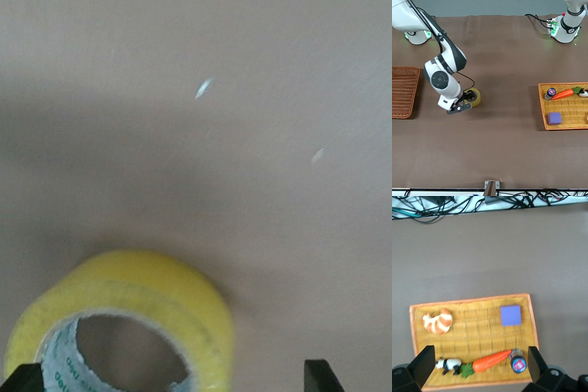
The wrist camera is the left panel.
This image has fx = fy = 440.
the tape seen at <179, 305> offset from fingertips along pointing direction: 32 mm
horizontal and vertical TCP correction for the tape seen at <179, 305>: 0 mm to the right and 14 mm up
